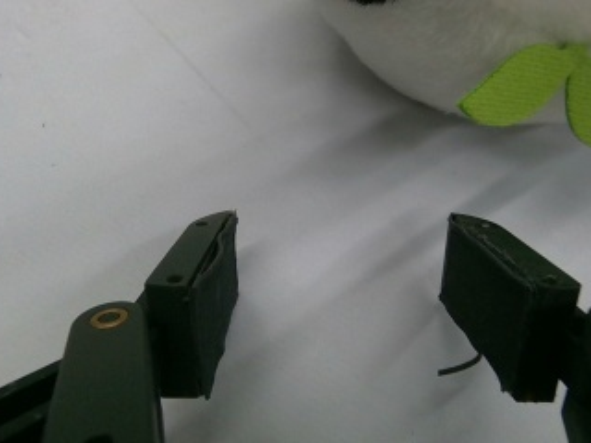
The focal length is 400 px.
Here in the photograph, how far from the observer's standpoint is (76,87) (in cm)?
14.1

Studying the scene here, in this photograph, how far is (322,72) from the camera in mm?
150

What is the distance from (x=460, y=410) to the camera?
106 millimetres

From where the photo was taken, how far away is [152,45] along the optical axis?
15.2cm

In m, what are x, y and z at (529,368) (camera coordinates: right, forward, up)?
(0.042, 0.070, -0.026)

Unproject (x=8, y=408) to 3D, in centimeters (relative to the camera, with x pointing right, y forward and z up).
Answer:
(-4.4, 6.2, -2.9)

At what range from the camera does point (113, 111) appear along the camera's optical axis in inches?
5.41

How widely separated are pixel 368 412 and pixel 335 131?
8.9cm

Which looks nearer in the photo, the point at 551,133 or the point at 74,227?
the point at 74,227

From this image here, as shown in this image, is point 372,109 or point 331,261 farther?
point 372,109

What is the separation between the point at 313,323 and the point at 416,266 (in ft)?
0.122

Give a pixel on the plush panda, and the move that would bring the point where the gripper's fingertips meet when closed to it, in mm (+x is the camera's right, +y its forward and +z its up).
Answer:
[506,47], offset (43, -10, 54)

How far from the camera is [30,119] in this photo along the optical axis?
0.135m

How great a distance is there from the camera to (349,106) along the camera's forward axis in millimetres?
145

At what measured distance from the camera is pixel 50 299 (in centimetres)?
10.9

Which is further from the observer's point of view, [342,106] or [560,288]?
[342,106]

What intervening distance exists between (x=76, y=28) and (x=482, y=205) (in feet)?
0.537
